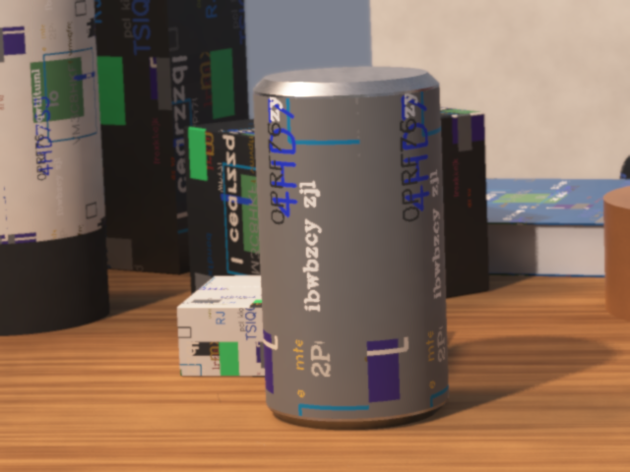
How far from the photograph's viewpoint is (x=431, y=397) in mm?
849

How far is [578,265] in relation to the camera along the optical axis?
111.8cm

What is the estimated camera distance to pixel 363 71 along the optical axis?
33.87 inches

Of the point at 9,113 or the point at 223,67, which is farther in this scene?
the point at 223,67

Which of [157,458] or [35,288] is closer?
[157,458]

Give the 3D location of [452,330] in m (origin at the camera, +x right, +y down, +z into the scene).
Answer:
(0.057, 0.040, 1.006)

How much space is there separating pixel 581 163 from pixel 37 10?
1.211m

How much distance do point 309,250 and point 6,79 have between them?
0.768 ft

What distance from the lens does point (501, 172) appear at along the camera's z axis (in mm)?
2183

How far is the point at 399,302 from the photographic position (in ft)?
2.738

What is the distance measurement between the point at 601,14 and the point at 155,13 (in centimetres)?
106.0

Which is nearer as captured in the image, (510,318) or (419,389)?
(419,389)

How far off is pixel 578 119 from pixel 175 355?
123.3cm

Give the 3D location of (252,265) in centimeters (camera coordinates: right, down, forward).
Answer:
(-2.7, 1.2, 103.1)

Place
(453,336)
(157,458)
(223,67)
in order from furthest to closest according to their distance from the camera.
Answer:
1. (223,67)
2. (453,336)
3. (157,458)

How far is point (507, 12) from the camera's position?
215.9cm

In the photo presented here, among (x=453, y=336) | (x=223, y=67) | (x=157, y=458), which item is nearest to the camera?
(x=157, y=458)

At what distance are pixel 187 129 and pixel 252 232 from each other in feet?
0.210

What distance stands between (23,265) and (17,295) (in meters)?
0.013

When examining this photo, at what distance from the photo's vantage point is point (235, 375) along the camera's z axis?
93.2cm

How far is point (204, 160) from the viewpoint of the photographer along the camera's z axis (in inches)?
41.45

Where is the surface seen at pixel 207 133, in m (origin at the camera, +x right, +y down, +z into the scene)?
(-0.047, -0.045, 1.048)

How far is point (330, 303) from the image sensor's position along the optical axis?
0.832m
